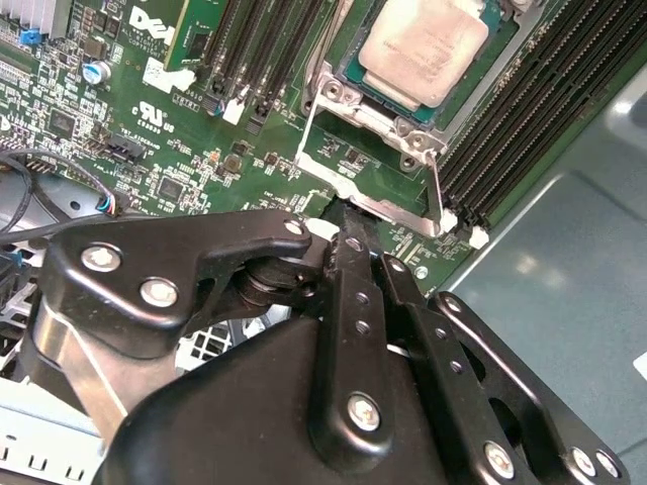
checking depth order, the surface at (291,282) or the surface at (441,425) nearer the camera? Reply in plain English.

The surface at (441,425) is in front.

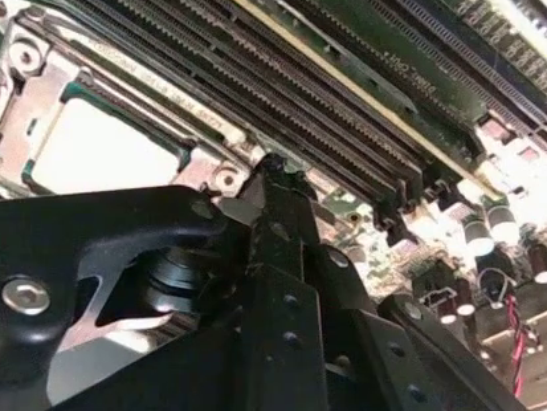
checking depth order, the surface at (248,302) or the surface at (539,326) nearer the camera? Reply in plain English.

The surface at (248,302) is in front.

